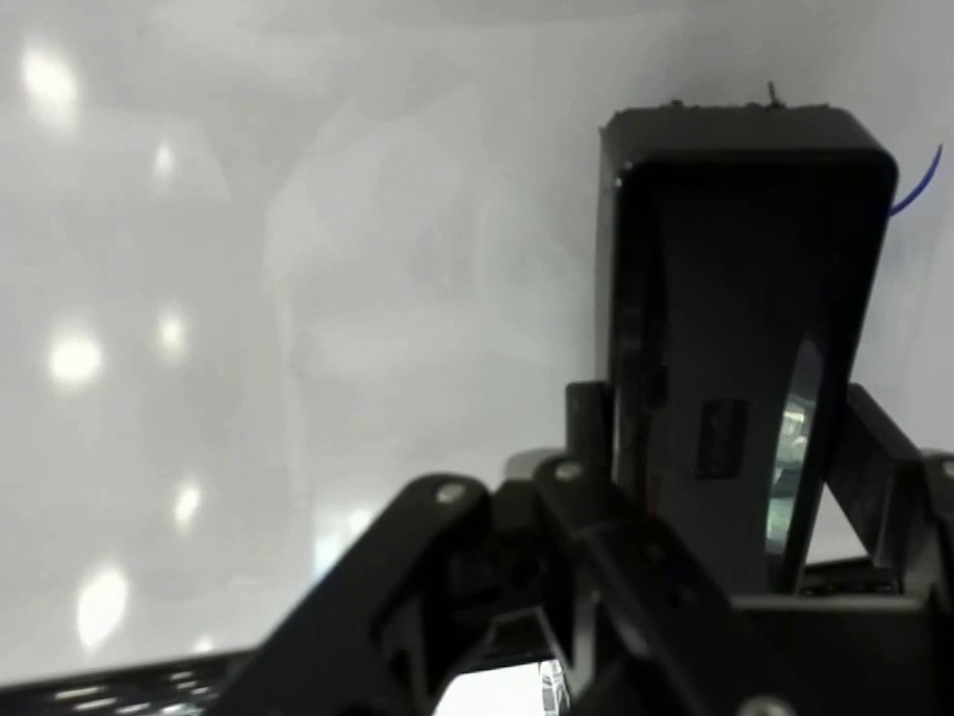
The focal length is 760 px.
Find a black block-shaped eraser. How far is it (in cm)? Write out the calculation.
Pixel: (743, 270)
Edge pixels: (599, 306), (851, 367)
Span in the image = sqrt((851 - 599)^2 + (367 - 306)^2) = 259 px
True span ≈ 5.1 cm
Distance from the camera = focal length * true span / span in the image = 760 * 5.1 / 259 = 15.0 cm
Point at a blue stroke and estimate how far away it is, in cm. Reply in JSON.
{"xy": [921, 184], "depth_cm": 19.6}
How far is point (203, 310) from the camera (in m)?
0.17
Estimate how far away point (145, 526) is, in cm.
19.6
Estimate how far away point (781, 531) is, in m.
0.17
